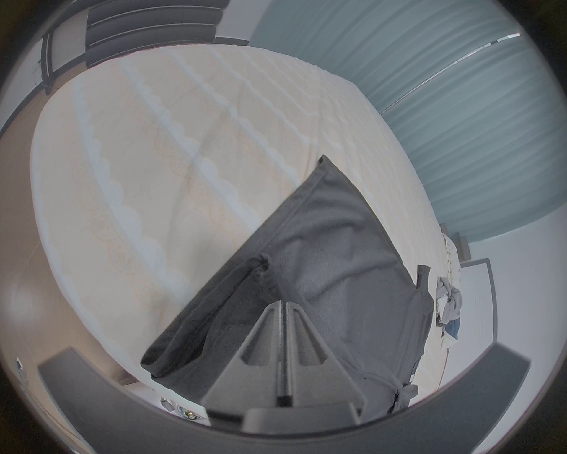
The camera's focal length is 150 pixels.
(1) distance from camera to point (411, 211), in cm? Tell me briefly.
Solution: Seen from the camera, point (411, 211) lies at a depth of 43.5 cm.
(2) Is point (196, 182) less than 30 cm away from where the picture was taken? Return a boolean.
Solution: True
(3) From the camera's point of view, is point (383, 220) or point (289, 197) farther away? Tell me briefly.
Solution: Of point (289, 197) and point (383, 220), the more remote from the camera is point (383, 220).
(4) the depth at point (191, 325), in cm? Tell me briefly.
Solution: Looking through the camera, point (191, 325) is about 8.3 cm away.
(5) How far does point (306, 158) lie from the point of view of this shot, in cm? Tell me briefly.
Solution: From where the picture was taken, point (306, 158) is about 19.7 cm away.
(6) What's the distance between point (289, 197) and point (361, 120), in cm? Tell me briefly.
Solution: The segment joining point (289, 197) and point (361, 120) has a length of 52.6 cm.
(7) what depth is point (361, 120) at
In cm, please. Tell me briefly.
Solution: Seen from the camera, point (361, 120) lies at a depth of 43.9 cm.
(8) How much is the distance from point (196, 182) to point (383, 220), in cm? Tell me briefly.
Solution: A straight line from point (196, 182) to point (383, 220) would be 32.2 cm long.
